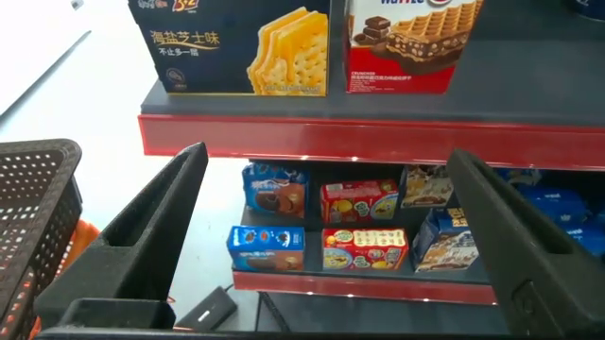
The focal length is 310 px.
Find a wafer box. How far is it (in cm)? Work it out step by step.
Pixel: (408, 33)
Edge pixels: (345, 46), (464, 46)
Span in the image = 464 − 345 = 119 px
Real span ≈ 9.6 cm
Distance = focal length × real span / span in the image = 310 × 9.6 / 119 = 25.0 cm
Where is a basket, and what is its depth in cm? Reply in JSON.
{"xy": [34, 234], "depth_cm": 27.2}
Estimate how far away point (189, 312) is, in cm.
97.3
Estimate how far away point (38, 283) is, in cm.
28.3
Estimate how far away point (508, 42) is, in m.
0.334
